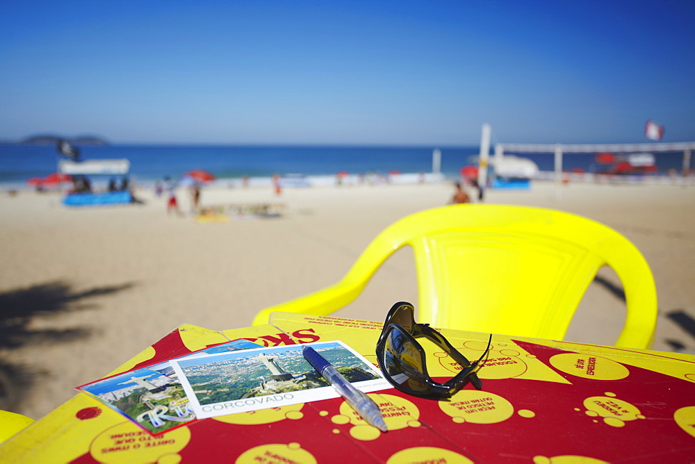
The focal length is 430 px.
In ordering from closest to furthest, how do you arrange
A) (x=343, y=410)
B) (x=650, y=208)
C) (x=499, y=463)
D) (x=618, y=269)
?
(x=499, y=463) → (x=343, y=410) → (x=618, y=269) → (x=650, y=208)

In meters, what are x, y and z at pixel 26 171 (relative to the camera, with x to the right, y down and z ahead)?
(-29.74, -5.63, 39.78)

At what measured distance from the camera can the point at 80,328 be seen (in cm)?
404

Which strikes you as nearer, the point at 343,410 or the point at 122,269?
the point at 343,410

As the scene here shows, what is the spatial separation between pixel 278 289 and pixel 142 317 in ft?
5.05

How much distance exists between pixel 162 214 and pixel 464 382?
13275 millimetres

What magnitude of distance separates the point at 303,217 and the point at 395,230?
31.8 feet

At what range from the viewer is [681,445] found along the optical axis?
2.61 ft

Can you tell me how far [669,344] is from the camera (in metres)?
3.45

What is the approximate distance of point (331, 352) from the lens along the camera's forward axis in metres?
1.18

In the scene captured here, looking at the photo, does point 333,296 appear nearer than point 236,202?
Yes

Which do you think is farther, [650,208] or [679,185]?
[679,185]

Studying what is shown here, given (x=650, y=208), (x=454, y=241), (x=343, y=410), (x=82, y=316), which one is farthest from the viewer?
(x=650, y=208)

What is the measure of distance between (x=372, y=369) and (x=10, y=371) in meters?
3.44

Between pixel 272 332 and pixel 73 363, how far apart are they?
2.90m

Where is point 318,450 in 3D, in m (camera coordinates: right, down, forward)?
(-0.05, 0.39, 0.77)

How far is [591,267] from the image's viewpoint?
2039mm

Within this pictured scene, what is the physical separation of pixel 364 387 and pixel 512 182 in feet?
82.7

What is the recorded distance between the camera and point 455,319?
218cm

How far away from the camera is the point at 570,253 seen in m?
2.12

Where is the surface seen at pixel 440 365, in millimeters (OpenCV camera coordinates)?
(245, 351, 1127)

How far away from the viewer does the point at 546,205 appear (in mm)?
14977

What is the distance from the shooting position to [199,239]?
28.0 feet
